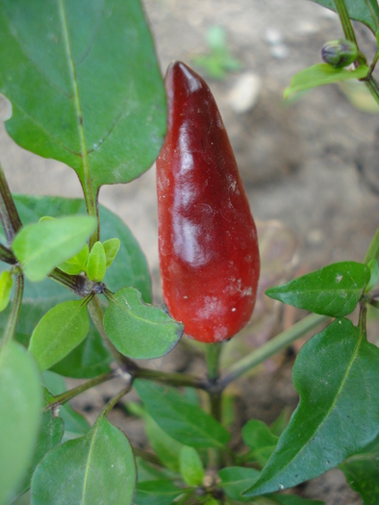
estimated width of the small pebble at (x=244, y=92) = 1 centimeter
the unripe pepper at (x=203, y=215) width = 2 centimeters
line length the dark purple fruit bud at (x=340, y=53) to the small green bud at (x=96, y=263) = 6 centimeters
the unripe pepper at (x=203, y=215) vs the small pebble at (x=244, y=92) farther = The small pebble
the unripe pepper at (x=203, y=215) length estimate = 5 centimeters
